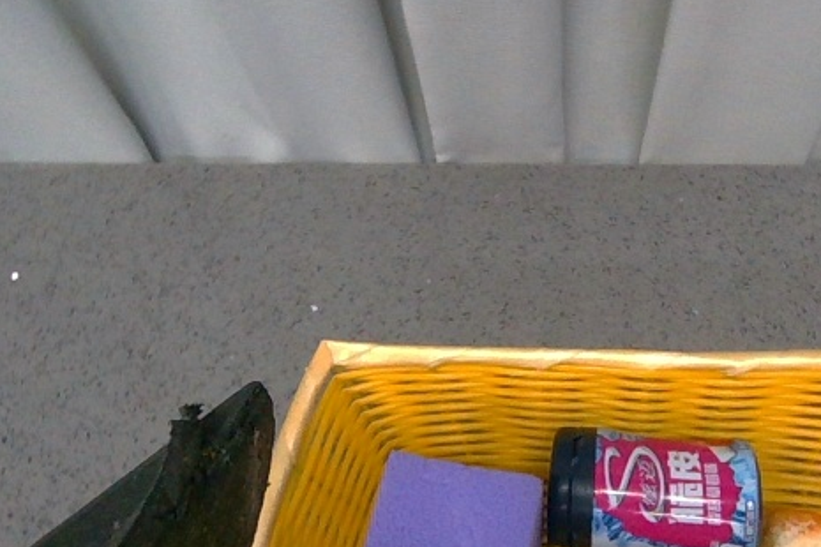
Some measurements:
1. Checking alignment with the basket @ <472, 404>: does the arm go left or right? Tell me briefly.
My answer: left.
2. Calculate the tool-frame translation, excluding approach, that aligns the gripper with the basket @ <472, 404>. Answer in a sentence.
Shift 1.9 cm to the left and 13.0 cm down.
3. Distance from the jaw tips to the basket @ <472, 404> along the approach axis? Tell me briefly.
15.8 cm from the fingertips.
